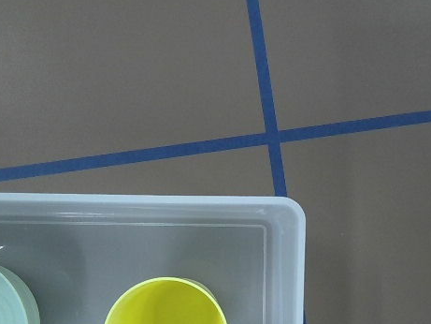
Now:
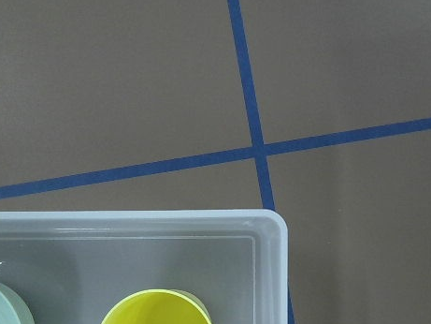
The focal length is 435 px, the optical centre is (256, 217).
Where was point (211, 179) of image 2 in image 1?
[223, 165]
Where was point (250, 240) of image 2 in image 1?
[261, 229]
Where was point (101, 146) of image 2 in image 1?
[109, 128]
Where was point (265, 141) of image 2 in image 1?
[279, 128]
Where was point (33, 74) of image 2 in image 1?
[39, 52]
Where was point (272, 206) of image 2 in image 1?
[285, 194]
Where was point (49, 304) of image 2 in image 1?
[53, 290]
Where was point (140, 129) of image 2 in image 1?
[150, 112]
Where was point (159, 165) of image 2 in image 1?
[169, 149]
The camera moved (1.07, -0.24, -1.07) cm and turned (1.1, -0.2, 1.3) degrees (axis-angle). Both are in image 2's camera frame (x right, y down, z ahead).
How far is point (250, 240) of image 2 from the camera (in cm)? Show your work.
Match in image 1: (261, 229)
Lens distortion: small
Corrected for the turn = (261, 229) rotated by (-1.1, 0.2, -1.3) degrees = (263, 237)
Disparity in x = 263 - 250 = 13 px
Pixels from centre = 263 - 256 = 7 px
Depth = (focal length × move right - pixels from centre × move ahead) / disparity = (435 × 1.07 - 7 × (-1.07)) / 13 = (465.45 - (-7.49)) / 13 = 472.94 / 13 = 36.4 cm
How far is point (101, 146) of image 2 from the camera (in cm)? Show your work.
Match in image 1: (109, 128)
Lens distortion: small
Corrected for the turn = (109, 128) rotated by (-1.1, 0.2, -1.3) degrees = (109, 140)
Disparity in x = 109 - 101 = 8 px, too small to triangulate
Depth ≈ 36.4 cm
